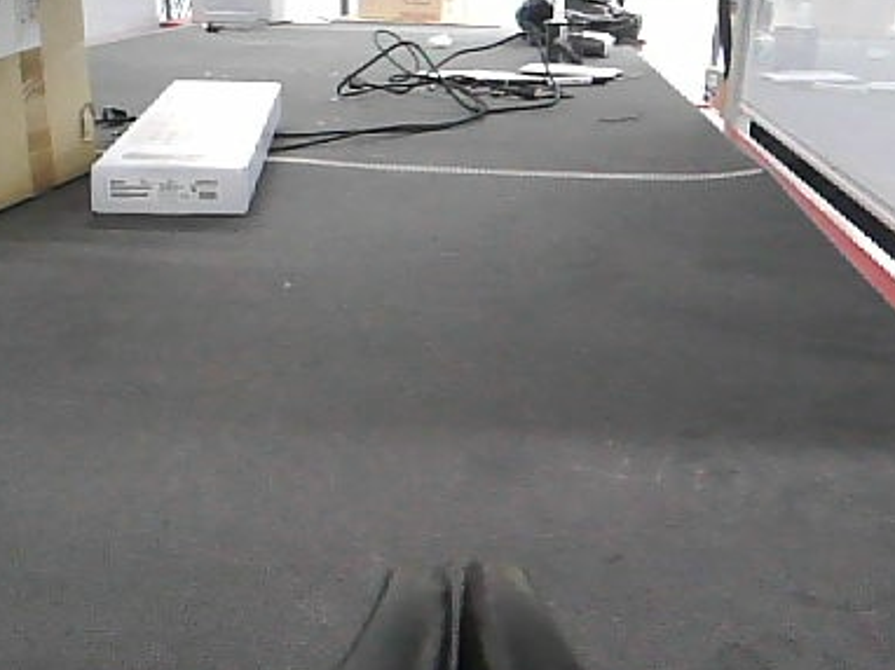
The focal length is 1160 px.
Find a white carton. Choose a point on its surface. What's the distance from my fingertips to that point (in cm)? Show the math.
Where the fingertips would meet: pixel (458, 648), depth ~ 12.0 cm
White carton: pixel (190, 158), depth ~ 107.4 cm
Ahead = object depth - fingertip depth = 107.4 - 12.0 = 95.4 cm
Right of the fingertips ~ -24.7 cm
Down from the fingertips ~ -21.8 cm
Straight-line distance = sqrt(ahead**2 + right**2 + down**2) = sqrt(95.4**2 + (-24.7)**2 + (-21.8)**2) = 100.9 cm
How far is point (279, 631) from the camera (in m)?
0.436
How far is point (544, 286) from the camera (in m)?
0.875
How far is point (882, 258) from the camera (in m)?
0.974
